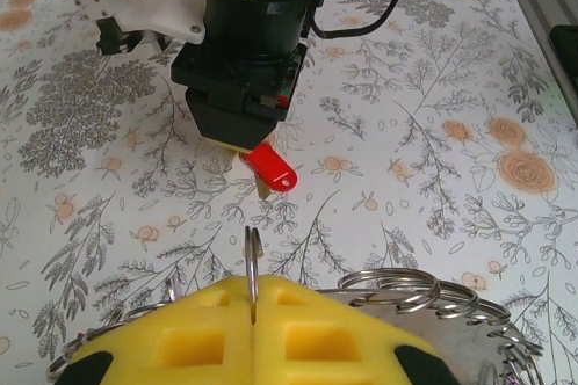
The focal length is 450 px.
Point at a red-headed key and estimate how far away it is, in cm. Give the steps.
Position in the image: (269, 168)
Edges: (260, 178), (281, 157)
Apparent span = sqrt((281 - 260)^2 + (178 - 157)^2) = 30 px
Physical span: about 2.2 cm
Distance = focal length * physical span / apparent span = 450 * 2.2 / 30 = 33.0 cm
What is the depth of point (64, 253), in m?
0.286
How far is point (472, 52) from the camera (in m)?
0.424
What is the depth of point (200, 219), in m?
0.302
